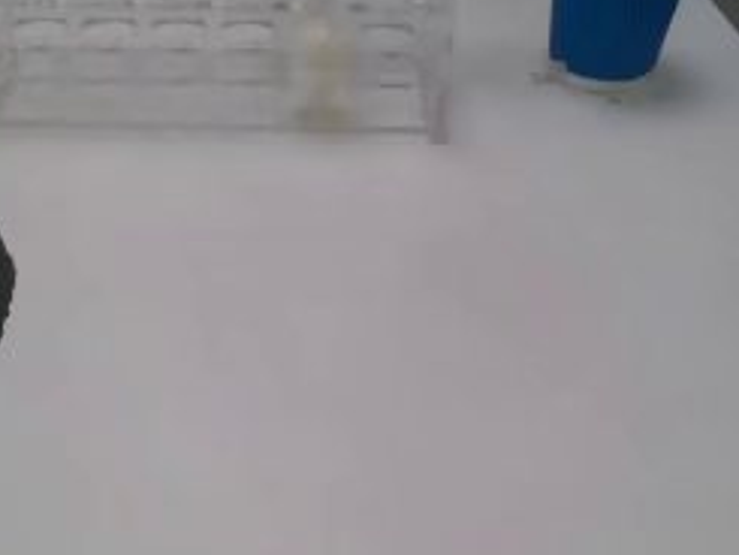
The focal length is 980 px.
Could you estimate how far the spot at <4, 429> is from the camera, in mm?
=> 325 mm.
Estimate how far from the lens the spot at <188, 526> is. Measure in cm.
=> It's 30.0 cm away.
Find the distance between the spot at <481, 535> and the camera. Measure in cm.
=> 30.4 cm or so.
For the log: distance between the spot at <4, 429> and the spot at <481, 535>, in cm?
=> Close to 16.3 cm.
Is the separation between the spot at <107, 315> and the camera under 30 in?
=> yes
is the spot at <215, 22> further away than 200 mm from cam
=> yes
